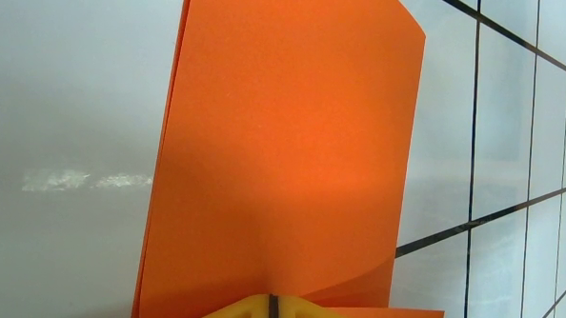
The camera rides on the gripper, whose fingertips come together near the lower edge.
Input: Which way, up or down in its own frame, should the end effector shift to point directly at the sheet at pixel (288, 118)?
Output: Up.
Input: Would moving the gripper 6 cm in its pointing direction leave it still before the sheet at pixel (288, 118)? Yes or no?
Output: No.
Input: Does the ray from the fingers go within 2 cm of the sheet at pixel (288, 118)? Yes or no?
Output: No.
